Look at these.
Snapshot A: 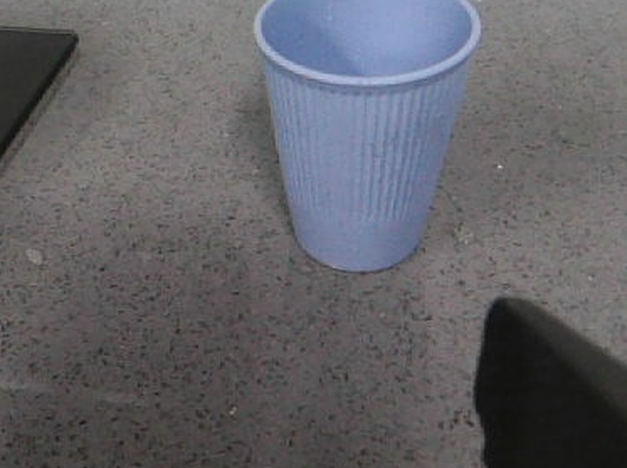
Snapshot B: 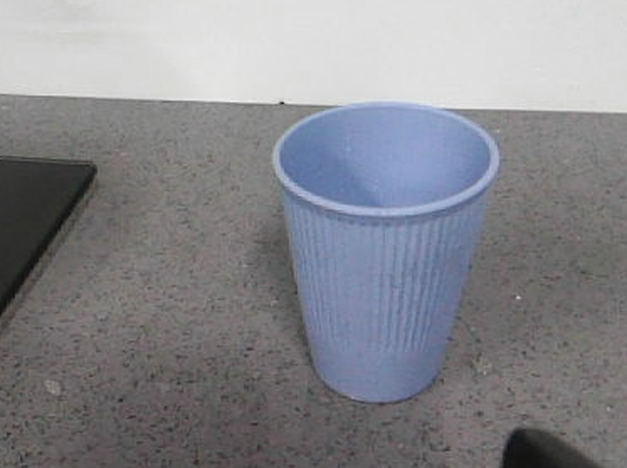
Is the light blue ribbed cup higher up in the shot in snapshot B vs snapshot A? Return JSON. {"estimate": "no"}
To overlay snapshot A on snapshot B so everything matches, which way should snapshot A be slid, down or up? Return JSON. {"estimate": "down"}
